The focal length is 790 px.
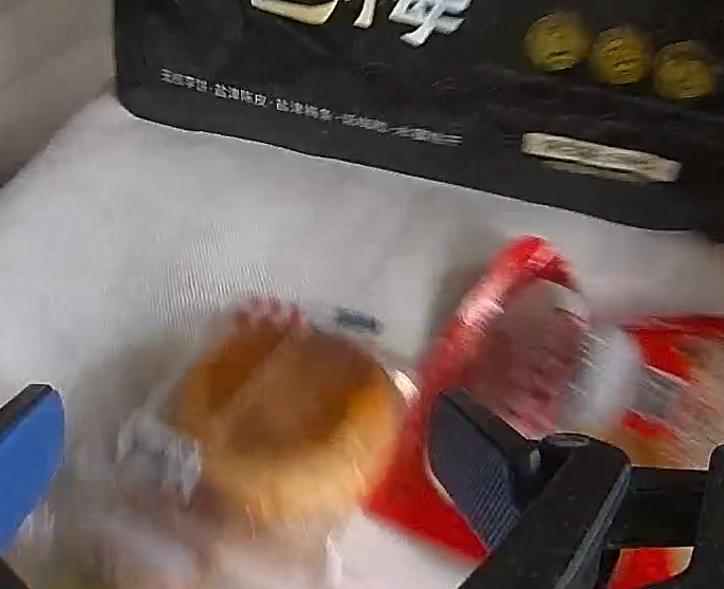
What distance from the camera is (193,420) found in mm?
182

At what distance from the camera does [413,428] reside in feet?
0.68

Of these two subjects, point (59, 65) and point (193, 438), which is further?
point (59, 65)

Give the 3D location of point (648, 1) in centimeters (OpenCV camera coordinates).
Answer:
(8.6, -8.2, 20.9)

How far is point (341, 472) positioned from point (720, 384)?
10.1 cm

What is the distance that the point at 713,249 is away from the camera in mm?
246

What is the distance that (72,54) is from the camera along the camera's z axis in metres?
0.44

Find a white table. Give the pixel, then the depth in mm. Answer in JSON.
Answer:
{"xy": [65, 239], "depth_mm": 255}

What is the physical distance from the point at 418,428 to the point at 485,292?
4.5cm

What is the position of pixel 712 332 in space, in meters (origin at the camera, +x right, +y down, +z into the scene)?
(0.098, 0.012, 0.204)

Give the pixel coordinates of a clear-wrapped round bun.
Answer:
[288,419]

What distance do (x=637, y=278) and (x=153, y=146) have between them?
177 mm

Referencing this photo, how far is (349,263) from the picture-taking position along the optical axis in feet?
0.81

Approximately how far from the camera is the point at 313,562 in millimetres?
190

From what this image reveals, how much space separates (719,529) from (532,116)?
179 mm

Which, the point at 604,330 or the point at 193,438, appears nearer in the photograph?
the point at 193,438

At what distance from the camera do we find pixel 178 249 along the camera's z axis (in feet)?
0.82

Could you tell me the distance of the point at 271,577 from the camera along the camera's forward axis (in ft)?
0.61

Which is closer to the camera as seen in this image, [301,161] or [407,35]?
[407,35]
